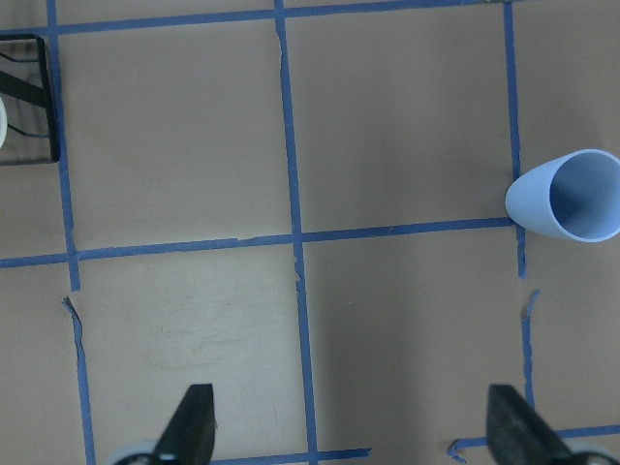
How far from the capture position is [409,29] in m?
0.475

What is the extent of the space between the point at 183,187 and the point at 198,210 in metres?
0.029

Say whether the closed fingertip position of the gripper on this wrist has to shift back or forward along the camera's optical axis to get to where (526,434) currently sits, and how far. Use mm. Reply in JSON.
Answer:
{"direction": "back", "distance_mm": 42}

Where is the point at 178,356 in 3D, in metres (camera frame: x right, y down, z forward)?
(-0.146, 0.135, 0.482)

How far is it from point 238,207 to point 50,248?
205 millimetres

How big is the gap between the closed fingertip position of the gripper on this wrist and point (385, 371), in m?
0.345

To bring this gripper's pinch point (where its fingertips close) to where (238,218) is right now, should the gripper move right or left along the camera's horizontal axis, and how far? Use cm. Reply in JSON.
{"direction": "left", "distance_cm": 9.2}

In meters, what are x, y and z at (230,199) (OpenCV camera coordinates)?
(-0.090, -0.035, 0.478)

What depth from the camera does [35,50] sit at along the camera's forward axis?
460mm

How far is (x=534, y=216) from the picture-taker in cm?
40.9

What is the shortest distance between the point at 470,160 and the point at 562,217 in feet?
0.364

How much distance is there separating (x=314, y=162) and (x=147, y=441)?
351mm

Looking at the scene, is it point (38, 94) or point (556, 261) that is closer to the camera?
point (38, 94)

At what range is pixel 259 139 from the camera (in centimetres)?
47.7

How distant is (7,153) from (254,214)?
0.266 meters

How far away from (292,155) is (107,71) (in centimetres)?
21.4

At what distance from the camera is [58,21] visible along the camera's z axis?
47.0cm

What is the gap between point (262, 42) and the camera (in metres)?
0.474

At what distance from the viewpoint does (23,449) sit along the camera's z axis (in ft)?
1.583

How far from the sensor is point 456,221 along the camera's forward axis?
48.2 cm

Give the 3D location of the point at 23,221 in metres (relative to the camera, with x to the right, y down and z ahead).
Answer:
(-0.309, -0.011, 0.475)

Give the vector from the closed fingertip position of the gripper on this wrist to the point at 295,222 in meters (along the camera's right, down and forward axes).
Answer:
(-0.031, -0.069, 0.319)

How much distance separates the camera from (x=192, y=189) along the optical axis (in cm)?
47.7
